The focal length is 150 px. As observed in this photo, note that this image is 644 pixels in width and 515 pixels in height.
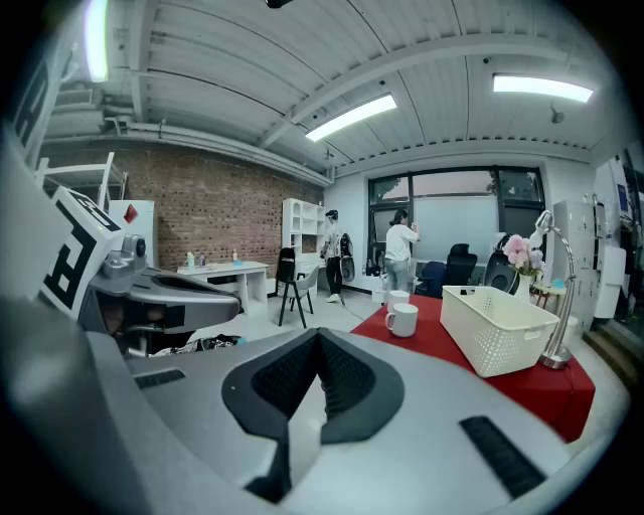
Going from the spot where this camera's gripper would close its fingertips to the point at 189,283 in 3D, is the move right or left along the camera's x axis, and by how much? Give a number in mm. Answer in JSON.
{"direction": "left", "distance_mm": 134}

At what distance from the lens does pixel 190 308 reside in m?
0.097

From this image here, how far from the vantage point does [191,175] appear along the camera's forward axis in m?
1.706

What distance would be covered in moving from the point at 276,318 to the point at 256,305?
0.450 meters

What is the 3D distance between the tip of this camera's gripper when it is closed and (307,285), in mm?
1750

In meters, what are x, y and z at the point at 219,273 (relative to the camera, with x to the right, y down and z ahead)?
(-1.264, 0.228, 1.671)

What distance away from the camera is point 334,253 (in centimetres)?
265.4

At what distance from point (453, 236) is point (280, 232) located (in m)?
3.299

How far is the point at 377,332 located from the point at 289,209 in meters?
2.685

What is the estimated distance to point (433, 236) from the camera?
2506 mm

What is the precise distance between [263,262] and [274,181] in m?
1.589

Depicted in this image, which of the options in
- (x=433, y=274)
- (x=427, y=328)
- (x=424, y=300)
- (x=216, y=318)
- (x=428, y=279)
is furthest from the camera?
(x=433, y=274)

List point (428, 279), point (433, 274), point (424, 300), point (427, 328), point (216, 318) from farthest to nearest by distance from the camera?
point (433, 274), point (428, 279), point (424, 300), point (427, 328), point (216, 318)

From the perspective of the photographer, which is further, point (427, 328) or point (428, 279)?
point (428, 279)

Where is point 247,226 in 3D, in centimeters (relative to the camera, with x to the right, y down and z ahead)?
(-130.2, -48.4, 246.2)

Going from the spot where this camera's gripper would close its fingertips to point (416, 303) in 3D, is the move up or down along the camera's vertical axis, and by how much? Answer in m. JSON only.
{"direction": "down", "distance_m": 0.203}

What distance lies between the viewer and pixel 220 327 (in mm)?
1642

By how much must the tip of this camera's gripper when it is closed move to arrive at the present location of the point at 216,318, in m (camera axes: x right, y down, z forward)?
(-0.090, 0.006, 0.012)

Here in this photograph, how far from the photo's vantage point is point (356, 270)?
330.9cm

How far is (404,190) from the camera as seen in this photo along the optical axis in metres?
2.837

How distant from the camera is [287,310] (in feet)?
7.576

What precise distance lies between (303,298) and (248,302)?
99.3 centimetres

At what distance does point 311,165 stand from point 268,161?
1.302 metres

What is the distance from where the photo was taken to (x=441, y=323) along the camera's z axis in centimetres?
47.3

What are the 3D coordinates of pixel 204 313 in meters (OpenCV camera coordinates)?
(-0.101, 0.051, 0.107)

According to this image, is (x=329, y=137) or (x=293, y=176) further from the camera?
(x=293, y=176)

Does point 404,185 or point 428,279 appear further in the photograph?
point 404,185
